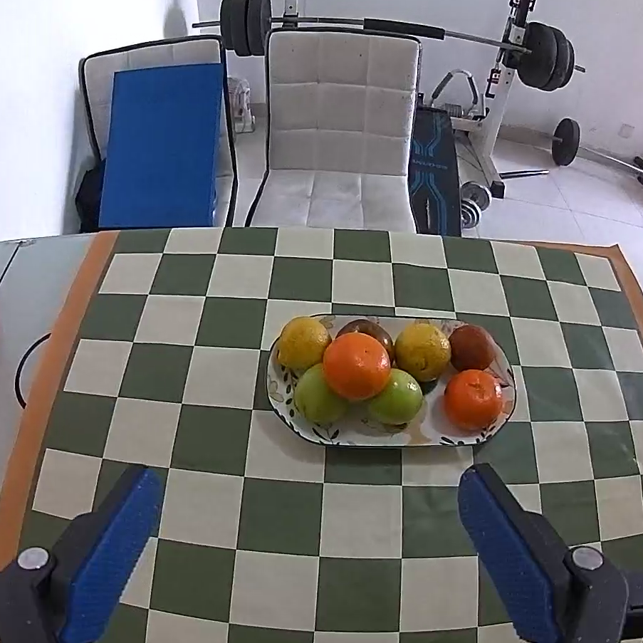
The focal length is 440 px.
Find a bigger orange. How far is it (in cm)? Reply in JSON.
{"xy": [358, 367], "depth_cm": 36.8}
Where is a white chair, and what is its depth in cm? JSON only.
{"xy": [339, 121], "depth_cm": 102.3}
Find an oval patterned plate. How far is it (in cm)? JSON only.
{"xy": [506, 402], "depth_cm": 42.8}
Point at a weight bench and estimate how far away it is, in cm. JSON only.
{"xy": [435, 164], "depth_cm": 157.5}
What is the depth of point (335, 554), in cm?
37.0
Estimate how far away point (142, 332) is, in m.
0.500
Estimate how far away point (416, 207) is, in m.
1.491
